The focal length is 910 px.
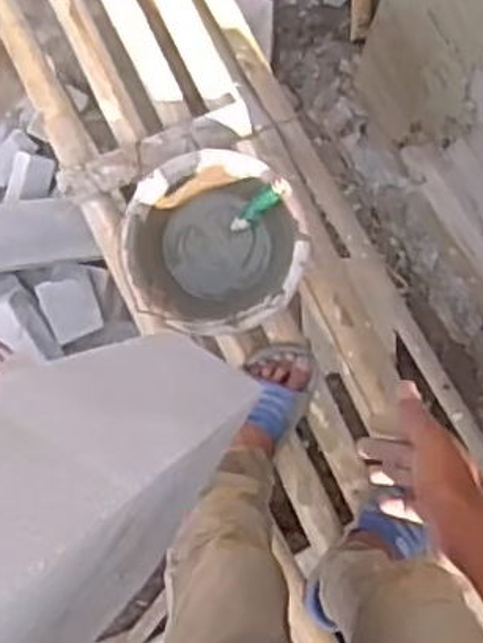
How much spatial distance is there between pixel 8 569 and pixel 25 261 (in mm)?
2438

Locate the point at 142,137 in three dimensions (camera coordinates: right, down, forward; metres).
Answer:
(-0.151, -0.280, 1.365)

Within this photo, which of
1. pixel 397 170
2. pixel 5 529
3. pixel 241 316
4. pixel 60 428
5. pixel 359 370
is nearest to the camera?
pixel 5 529

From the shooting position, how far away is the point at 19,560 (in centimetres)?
33.4

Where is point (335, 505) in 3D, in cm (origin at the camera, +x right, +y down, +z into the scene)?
(13.7, 26.7, 137.8)

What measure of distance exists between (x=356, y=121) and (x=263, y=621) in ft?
6.195

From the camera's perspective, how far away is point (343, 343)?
54.11 inches

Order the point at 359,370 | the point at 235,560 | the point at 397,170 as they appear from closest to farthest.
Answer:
the point at 235,560
the point at 359,370
the point at 397,170

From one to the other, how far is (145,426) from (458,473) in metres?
0.269

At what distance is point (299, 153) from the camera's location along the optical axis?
1.783 meters

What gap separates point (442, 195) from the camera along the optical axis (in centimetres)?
217.7

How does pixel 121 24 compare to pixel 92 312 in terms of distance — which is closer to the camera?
pixel 121 24

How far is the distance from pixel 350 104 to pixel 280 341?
1286 mm

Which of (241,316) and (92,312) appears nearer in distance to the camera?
(241,316)

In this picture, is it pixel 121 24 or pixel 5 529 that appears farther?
pixel 121 24

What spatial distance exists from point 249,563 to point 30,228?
6.265 feet

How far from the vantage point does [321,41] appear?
9.208 ft

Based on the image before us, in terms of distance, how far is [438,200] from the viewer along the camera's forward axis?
223.8cm

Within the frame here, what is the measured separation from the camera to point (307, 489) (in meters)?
1.388

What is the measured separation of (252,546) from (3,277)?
2025mm

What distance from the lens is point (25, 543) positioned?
345mm

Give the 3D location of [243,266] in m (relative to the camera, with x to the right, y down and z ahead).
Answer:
(0.001, -0.083, 1.350)

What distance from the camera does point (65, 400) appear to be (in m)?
0.504
